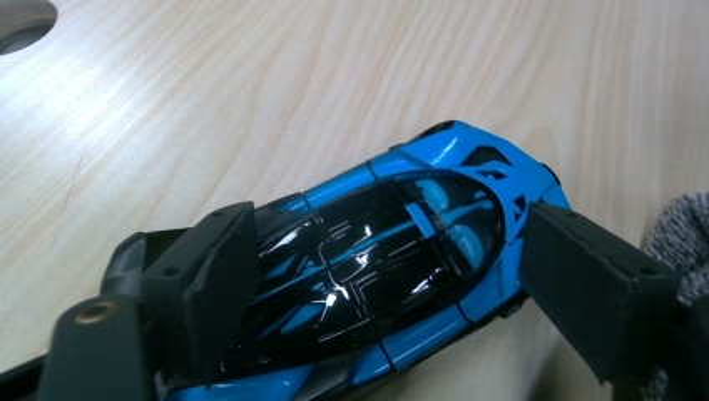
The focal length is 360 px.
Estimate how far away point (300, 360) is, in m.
0.092
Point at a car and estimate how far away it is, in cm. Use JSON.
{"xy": [390, 246], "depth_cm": 10.7}
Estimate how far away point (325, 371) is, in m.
0.096
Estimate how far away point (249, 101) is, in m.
0.171
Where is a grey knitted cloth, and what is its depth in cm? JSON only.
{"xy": [676, 244], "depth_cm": 12.8}
